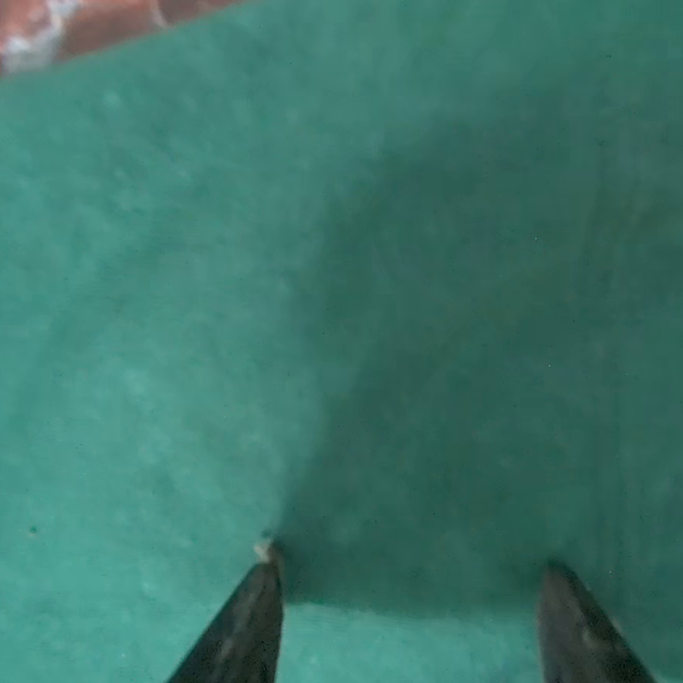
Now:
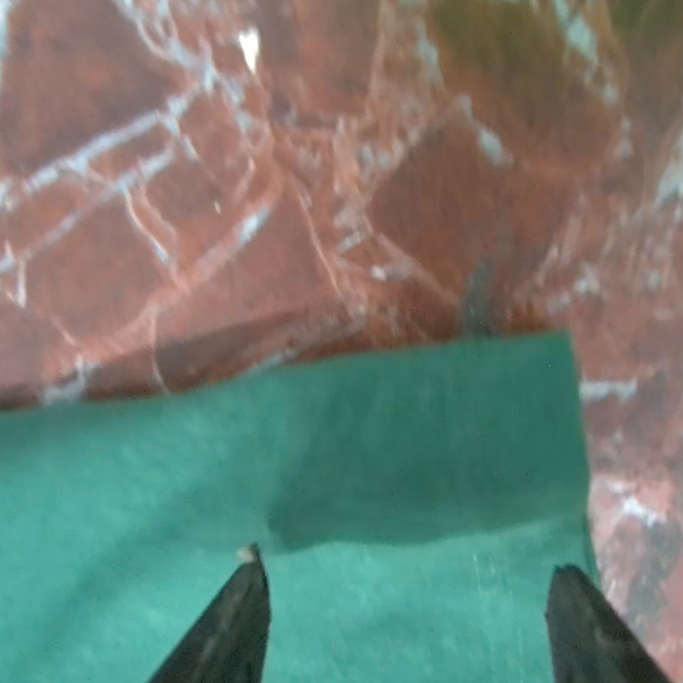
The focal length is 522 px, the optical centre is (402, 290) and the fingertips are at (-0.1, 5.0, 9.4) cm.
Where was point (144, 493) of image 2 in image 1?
[133, 179]
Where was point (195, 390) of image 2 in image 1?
[205, 15]
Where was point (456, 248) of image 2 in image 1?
out of view
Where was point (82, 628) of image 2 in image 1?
[52, 392]
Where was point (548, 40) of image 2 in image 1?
out of view
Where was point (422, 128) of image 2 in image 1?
out of view
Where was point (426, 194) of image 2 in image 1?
out of view
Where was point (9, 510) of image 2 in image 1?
out of view
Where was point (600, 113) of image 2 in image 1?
out of view
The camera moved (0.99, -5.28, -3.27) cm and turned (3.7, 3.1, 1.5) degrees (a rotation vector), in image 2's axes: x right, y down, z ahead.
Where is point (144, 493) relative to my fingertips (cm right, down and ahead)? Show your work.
In image 1: (133, 179)
Lens distortion: small
Without the rotation = (133, 179) rotated by (-3.7, -3.1, -1.5) degrees = (97, 219)
Shift in y = 219 - 493 = -274 px
Pixels from centre = 219 - 290 = -71 px
Depth = (focal length * move down - pixels from centre * move ahead) / shift = (522 * (-5.28) - (-71) * (-3.27)) / (-274) = (-2756.16 - 232.17) / (-274) = -2988.33 / (-274) = 10.9 cm
Right of the camera: about -5.4 cm
Down from the camera: about 4.0 cm
From the fingertips = (right, down, depth) - fingertips = (-5.4, 4.0, 10.9) - (-0.1, 5.0, 9.4) = (-5.3, -1.0, 1.5) cm
Between the fingers? no
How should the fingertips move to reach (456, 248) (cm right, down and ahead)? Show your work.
In image 1: out of view, so can't triangulate
Depth: about 10.9 cm
Right of the camera = (x - centre x) * depth / focal length = (456 - 402) * 10.9 / 522 = 1.1 cm
Down from the camera = (y - centre y) * depth / focal length = (248 - 290) * 10.9 / 522 = -0.9 cm
From the fingertips = (right, down, depth) - fingertips = (1.1, -0.9, 10.9) - (-0.1, 5.0, 9.4) = (1.2, -5.9, 1.5) cm
Between the fingers? no
